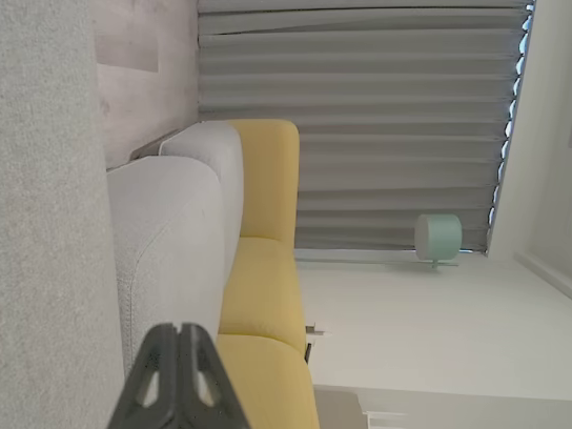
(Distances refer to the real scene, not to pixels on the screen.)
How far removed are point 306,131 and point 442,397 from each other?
2.103 metres

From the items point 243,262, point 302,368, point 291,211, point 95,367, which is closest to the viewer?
point 95,367

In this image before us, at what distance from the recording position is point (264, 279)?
2.246 meters

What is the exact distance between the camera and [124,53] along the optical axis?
171.2 centimetres

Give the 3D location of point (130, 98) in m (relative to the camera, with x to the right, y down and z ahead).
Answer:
(-0.537, -0.407, 1.795)

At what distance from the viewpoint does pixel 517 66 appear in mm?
3650

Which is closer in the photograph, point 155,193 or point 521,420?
point 155,193

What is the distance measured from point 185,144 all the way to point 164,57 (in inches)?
27.50

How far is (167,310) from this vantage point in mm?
707

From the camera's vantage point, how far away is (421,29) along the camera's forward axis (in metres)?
3.571

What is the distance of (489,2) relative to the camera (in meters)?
3.565

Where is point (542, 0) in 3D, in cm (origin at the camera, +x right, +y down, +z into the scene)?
(145.1, -122.1, 352.9)

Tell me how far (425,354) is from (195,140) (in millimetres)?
1354

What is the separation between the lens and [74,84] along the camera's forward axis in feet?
0.967

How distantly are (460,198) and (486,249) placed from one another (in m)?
0.413

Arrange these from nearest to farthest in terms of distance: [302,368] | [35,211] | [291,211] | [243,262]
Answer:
1. [35,211]
2. [302,368]
3. [243,262]
4. [291,211]

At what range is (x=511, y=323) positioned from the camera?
273.2 centimetres

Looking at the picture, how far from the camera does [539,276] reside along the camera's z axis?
3476 mm

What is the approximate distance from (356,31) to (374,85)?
1.149 feet

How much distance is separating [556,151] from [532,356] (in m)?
1.721

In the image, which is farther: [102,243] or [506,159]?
[506,159]

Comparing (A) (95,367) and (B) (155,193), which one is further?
(B) (155,193)

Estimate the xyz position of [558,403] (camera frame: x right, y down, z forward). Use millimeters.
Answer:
(1010, 710, 2051)
